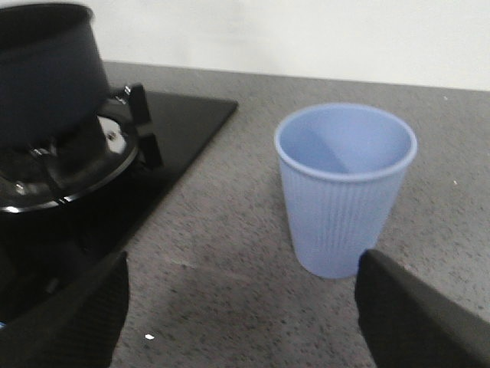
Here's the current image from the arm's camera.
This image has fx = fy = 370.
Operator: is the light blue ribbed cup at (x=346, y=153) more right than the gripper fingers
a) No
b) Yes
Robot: b
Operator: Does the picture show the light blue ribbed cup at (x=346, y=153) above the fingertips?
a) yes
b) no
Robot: a
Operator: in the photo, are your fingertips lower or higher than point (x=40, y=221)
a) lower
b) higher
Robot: a
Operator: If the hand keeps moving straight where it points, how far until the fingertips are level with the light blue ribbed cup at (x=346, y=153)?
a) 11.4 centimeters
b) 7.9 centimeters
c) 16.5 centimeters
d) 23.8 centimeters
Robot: c
